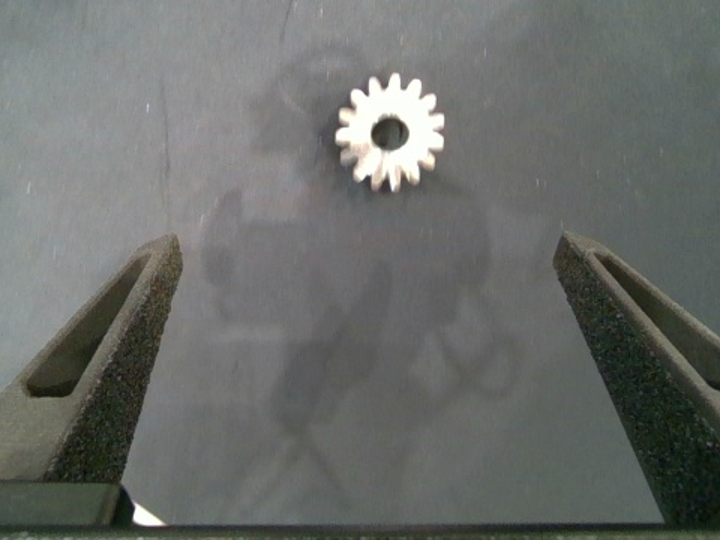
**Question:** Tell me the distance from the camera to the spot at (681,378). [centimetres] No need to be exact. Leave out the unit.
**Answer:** 8

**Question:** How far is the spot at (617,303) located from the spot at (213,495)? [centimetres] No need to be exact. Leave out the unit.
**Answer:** 26

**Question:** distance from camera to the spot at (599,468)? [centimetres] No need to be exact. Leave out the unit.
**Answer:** 28

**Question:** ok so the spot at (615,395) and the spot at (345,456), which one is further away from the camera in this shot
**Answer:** spot at (345,456)

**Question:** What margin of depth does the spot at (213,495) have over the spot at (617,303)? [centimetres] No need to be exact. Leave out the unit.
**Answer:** 18

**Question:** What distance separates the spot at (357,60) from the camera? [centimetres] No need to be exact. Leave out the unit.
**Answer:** 20

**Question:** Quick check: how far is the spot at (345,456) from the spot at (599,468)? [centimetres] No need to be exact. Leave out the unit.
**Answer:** 14

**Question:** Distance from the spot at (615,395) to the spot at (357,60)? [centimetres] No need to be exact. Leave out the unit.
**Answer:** 16

